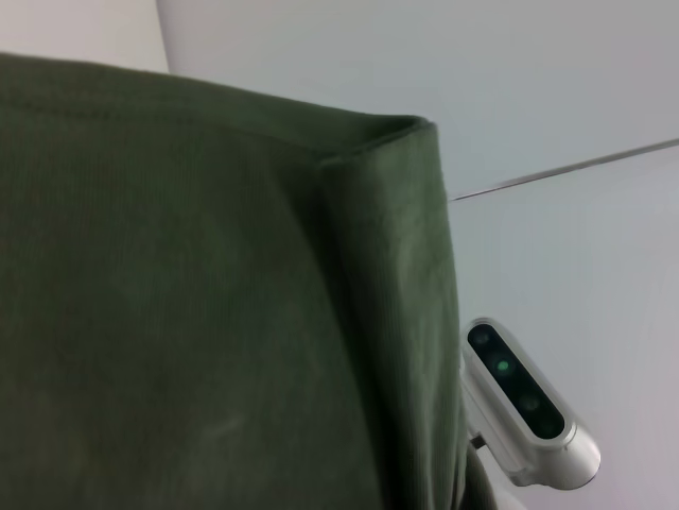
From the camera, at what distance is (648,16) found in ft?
2.093

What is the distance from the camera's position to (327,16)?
26.62 inches

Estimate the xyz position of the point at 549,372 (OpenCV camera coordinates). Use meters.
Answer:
(0.208, 0.109, 0.626)

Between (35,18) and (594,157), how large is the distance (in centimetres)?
49.5

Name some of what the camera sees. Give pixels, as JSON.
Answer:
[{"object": "shirt", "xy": [190, 319]}]

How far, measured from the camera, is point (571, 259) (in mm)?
624

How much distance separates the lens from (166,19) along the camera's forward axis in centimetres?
70.0

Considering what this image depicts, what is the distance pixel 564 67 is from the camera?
64.1cm

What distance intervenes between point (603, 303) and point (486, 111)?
0.714ft

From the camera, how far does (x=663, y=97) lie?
629 millimetres

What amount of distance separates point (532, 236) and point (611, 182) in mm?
91

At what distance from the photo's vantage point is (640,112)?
2.065 ft

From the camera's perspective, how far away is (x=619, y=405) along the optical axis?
0.615m

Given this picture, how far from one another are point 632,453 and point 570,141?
30.1cm

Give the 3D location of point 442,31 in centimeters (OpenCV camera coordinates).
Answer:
(11.2, -23.0, 65.8)
